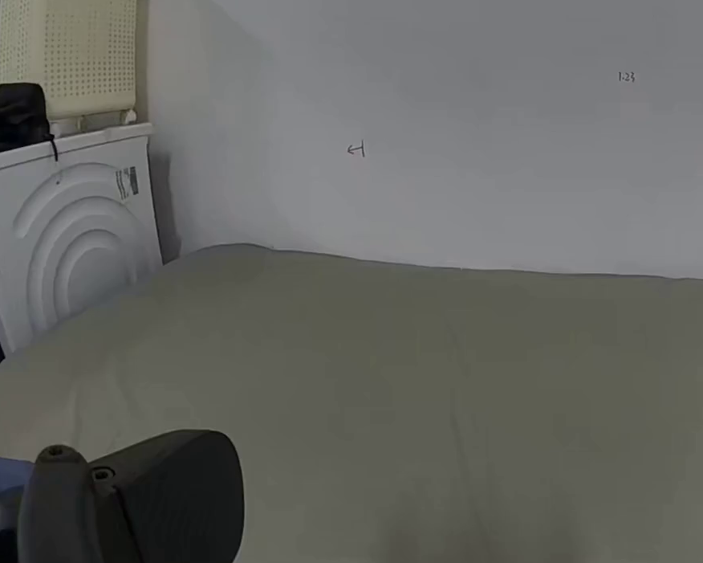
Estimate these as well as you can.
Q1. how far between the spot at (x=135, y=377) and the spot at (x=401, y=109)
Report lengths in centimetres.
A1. 79.0 centimetres.

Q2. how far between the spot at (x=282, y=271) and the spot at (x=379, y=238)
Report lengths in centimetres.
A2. 26.0 centimetres.

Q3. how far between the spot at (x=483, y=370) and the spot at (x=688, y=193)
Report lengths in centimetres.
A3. 70.5 centimetres.

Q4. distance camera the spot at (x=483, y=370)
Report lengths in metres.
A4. 0.628 metres.

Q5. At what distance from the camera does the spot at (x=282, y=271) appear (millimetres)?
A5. 1082 millimetres.

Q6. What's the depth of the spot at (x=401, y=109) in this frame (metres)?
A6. 1.017 metres.

